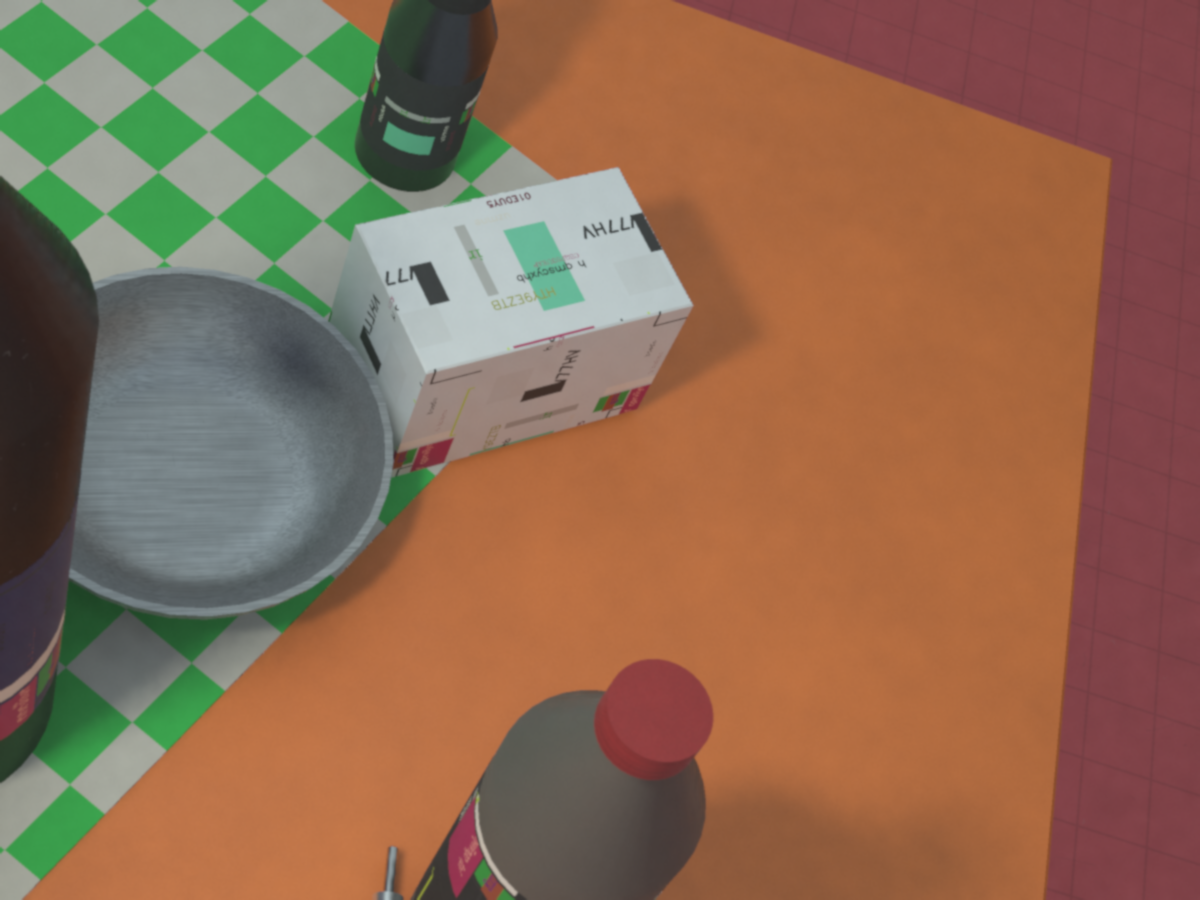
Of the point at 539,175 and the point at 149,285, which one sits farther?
the point at 539,175

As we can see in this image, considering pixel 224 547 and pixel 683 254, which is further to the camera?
pixel 683 254

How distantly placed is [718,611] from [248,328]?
0.696 feet

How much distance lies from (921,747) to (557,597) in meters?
0.153

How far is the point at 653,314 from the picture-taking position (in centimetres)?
77.9

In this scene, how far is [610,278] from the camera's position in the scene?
2.565ft

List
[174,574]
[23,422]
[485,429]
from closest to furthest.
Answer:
[23,422], [174,574], [485,429]

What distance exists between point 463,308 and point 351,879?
0.678 feet

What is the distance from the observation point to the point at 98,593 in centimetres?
70.8

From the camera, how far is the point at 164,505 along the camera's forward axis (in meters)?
0.767

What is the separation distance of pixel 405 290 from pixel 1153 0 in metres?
1.524

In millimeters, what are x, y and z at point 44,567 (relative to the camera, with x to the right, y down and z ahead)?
(-157, 33, 588)

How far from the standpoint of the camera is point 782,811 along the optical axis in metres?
0.778

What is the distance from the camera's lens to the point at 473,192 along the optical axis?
885mm

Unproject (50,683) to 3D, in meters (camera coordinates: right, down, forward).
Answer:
(-0.180, 0.076, 0.681)

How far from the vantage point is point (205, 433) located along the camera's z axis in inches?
30.97

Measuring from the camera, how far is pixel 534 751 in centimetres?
59.2
